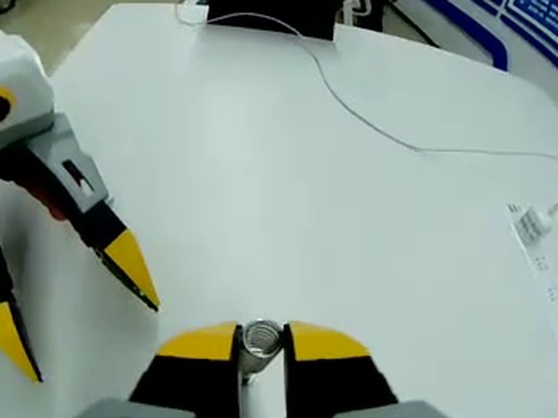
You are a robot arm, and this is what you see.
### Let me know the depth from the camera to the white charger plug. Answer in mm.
284

